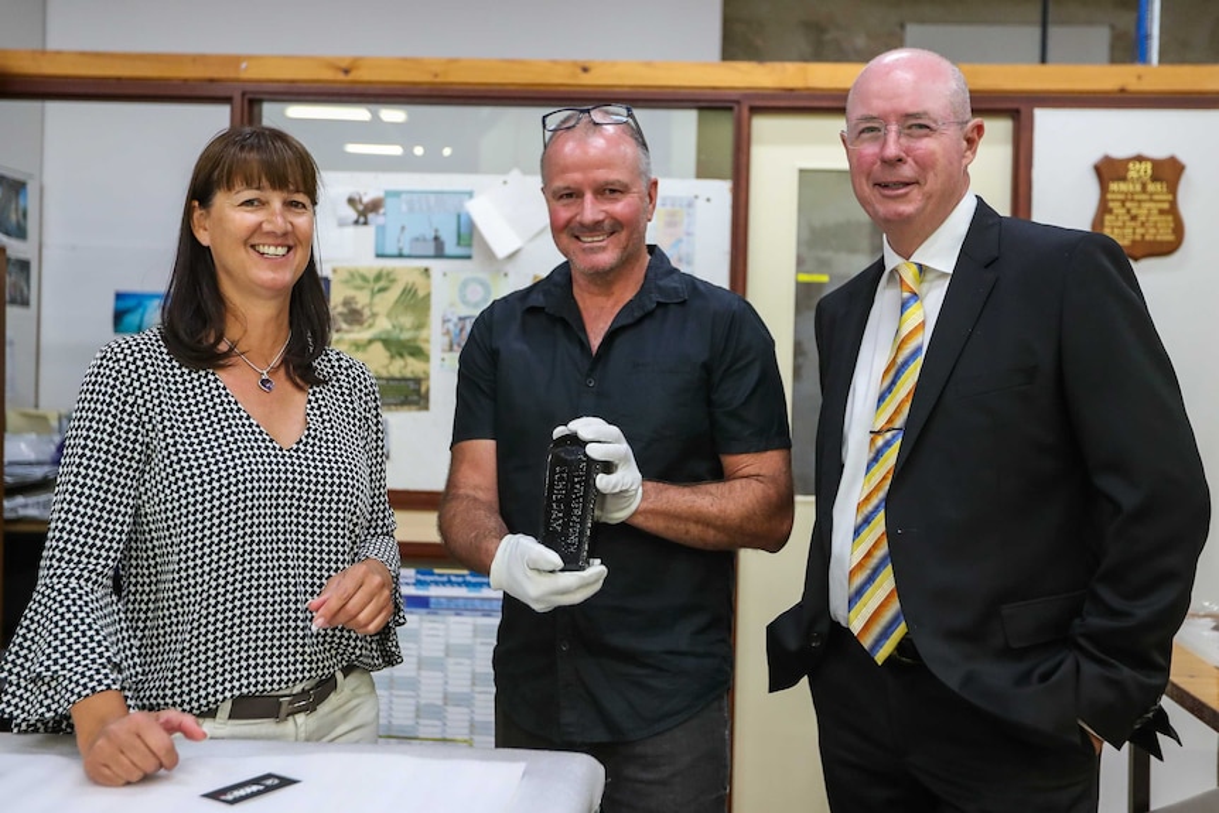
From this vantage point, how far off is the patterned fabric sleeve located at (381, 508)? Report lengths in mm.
~2402 millimetres
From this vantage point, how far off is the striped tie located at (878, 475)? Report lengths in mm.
~2282 millimetres
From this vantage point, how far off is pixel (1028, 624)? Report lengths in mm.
~2161 millimetres
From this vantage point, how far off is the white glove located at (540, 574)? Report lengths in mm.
~2301 millimetres
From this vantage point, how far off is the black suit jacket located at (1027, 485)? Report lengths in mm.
~2175 millimetres
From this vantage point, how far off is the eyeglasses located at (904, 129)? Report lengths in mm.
~2302 millimetres
